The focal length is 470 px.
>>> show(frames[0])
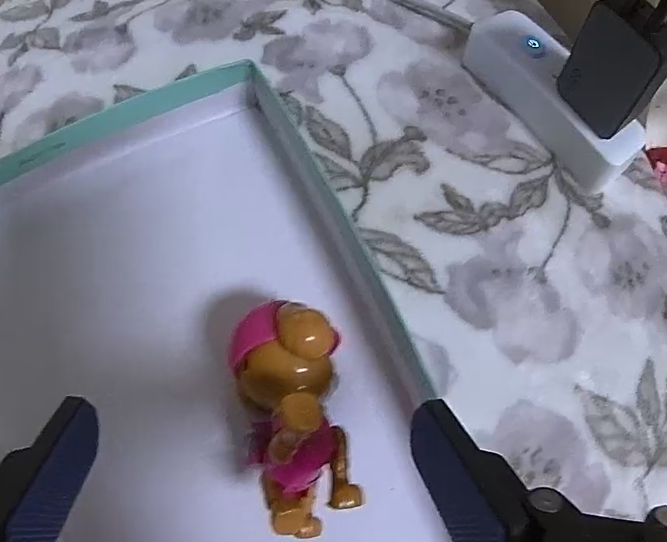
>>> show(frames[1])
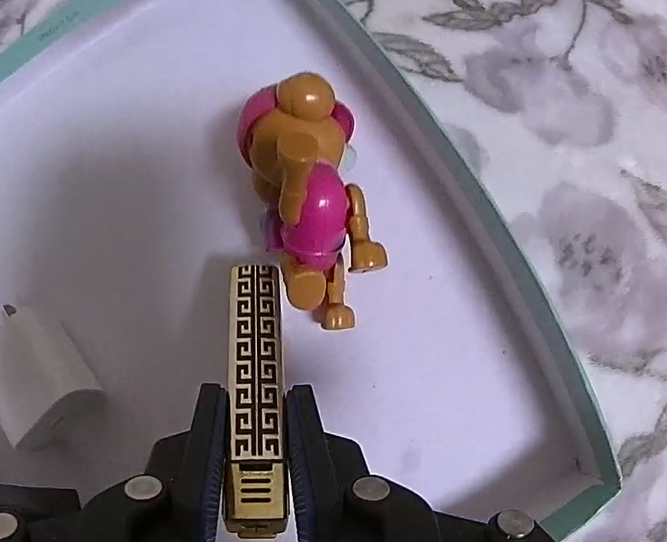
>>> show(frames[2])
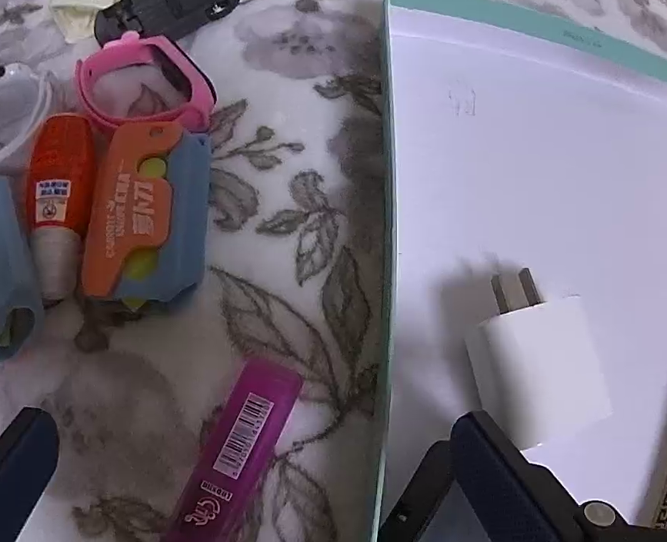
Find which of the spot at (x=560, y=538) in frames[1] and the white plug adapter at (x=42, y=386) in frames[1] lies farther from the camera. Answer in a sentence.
The white plug adapter at (x=42, y=386) in frames[1] is deeper.

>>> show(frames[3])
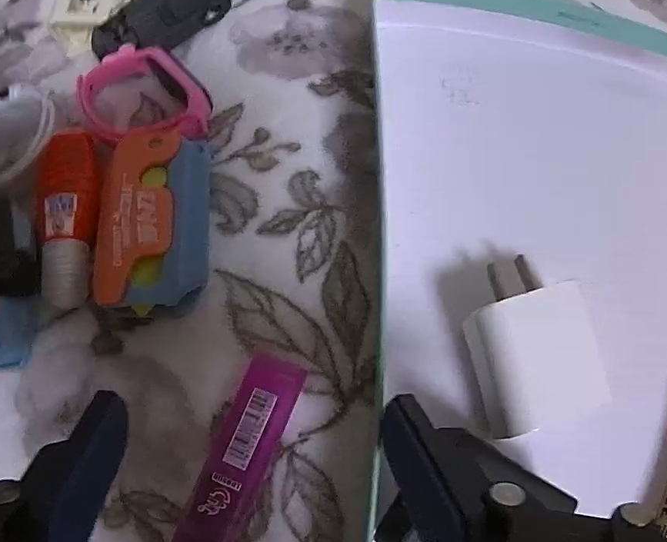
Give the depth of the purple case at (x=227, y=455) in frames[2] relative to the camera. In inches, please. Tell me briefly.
5.0 inches, roughly.

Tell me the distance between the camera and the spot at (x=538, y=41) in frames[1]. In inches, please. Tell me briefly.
Approximately 7.0 inches.

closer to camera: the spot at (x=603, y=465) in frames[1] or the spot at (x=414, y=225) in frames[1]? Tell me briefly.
The spot at (x=603, y=465) in frames[1].

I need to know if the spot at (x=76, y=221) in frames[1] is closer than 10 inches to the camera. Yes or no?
yes

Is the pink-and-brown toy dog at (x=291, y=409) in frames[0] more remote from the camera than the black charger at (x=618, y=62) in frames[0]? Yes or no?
no

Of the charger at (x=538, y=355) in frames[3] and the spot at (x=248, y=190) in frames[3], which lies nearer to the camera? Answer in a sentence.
The charger at (x=538, y=355) in frames[3] is closest.

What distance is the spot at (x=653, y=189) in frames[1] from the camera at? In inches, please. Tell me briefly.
6.1 inches from the camera.

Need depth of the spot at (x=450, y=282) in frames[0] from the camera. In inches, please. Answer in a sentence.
It's roughly 7.9 inches from the lens.

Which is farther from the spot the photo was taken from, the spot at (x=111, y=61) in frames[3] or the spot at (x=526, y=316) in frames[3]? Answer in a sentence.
I think the spot at (x=111, y=61) in frames[3].

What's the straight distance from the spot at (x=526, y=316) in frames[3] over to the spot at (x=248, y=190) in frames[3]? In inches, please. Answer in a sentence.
I'd say 4.4 inches.

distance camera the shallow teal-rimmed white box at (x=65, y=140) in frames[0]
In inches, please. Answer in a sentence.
It's roughly 7.6 inches from the lens.

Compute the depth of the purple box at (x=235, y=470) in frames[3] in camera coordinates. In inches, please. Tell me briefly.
5.3 inches, roughly.

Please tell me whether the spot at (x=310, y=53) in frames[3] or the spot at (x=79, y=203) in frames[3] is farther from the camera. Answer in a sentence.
The farther one is the spot at (x=310, y=53) in frames[3].

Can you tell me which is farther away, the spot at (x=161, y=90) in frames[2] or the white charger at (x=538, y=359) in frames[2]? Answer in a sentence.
The spot at (x=161, y=90) in frames[2] is farther.

